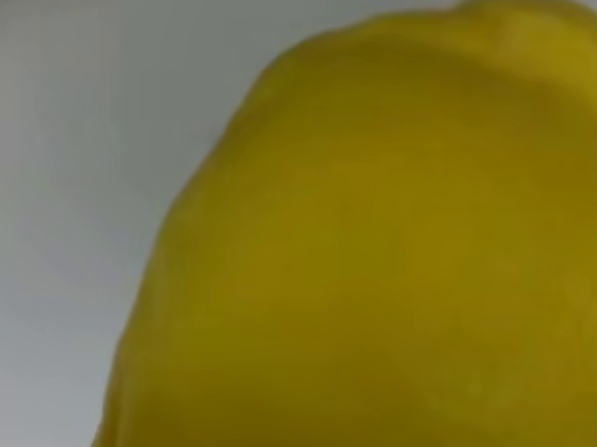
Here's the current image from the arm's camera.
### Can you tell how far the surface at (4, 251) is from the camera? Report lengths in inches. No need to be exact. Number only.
9

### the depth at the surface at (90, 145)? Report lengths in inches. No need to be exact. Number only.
8

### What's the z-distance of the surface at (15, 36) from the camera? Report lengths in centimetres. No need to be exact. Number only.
21

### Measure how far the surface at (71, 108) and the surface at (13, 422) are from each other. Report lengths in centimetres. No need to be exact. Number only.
7

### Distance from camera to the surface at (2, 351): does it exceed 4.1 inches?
Yep

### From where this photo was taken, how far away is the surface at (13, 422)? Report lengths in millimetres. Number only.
228

